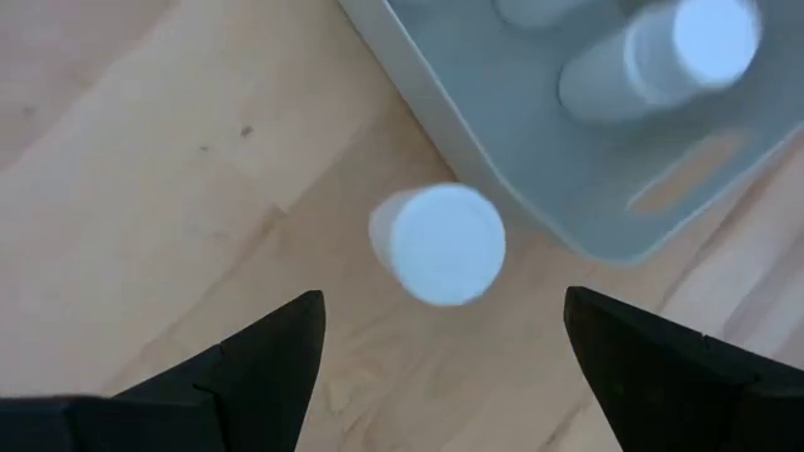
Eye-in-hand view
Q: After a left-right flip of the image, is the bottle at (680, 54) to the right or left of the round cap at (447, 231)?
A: left
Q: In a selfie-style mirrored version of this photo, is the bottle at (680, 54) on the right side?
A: no
